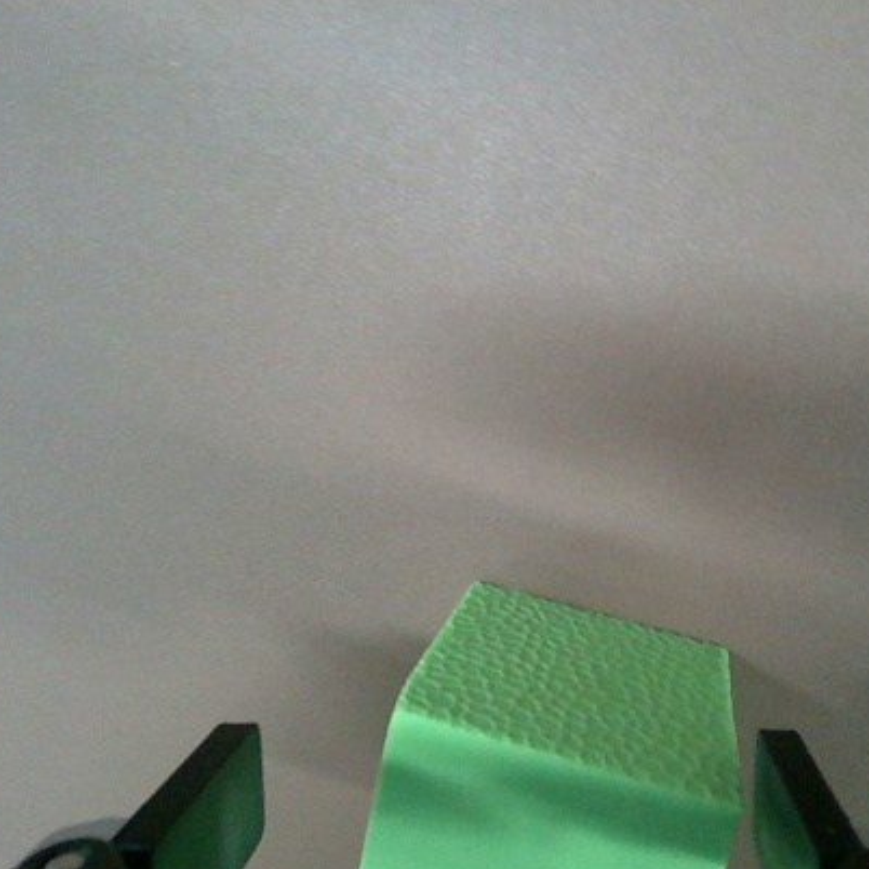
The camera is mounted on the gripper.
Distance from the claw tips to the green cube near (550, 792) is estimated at 0.04 m.
